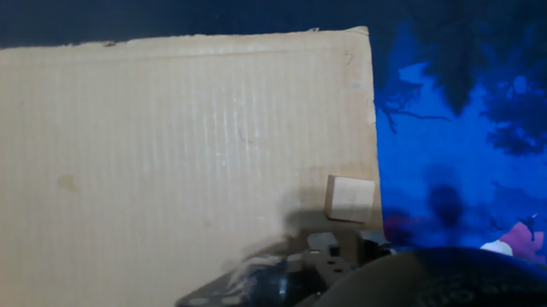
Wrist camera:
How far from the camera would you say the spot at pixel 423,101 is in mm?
In camera coordinates, the spot at pixel 423,101 has a depth of 312mm.
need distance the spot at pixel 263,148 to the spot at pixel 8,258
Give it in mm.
The distance from the spot at pixel 263,148 to the spot at pixel 8,258 is 210mm.
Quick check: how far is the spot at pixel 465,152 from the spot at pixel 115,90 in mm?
The distance separating the spot at pixel 465,152 and the spot at pixel 115,90 is roughly 280mm.
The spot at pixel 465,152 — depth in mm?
The estimated depth of the spot at pixel 465,152 from the camera is 313mm.
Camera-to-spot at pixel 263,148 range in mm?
By my estimate, the spot at pixel 263,148 is 302mm from the camera.
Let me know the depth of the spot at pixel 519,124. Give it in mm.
The spot at pixel 519,124 sits 315mm from the camera.
